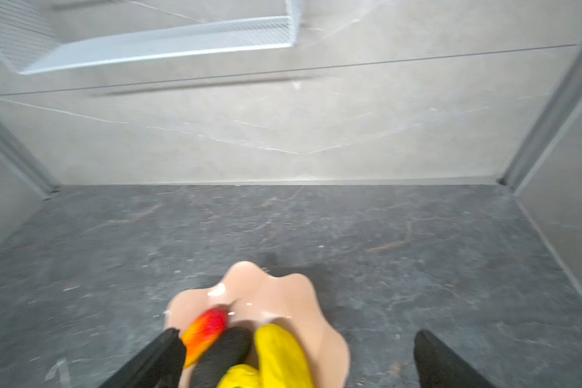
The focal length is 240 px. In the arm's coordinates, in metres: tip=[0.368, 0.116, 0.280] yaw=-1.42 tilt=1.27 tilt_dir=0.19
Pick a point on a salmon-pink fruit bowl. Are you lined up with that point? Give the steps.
Salmon-pink fruit bowl: at (262, 299)
Where the gripper would land, going straight down: below the picture
Offset right in the picture ≈ -0.082 m
Offset up in the picture ≈ 0.129 m
Picture right, in the arm's axes = (cos(yaw), sin(yaw)) = (cos(-1.42), sin(-1.42)) = (0.150, -0.989)
Picture up, in the arm's axes = (-sin(yaw), cos(yaw)) = (0.989, 0.150)
Move = offset right · picture right + offset up · picture up = -0.082 · (0.150, -0.989) + 0.129 · (0.989, 0.150) = (0.115, 0.100) m
Target = tip + move = (0.368, 0.116) + (0.115, 0.100) = (0.483, 0.216) m
Distance to move = √(0.115² + 0.100²) = 0.152 m
Lined up (within 0.02 m)? 0.152 ≥ 0.02, so no
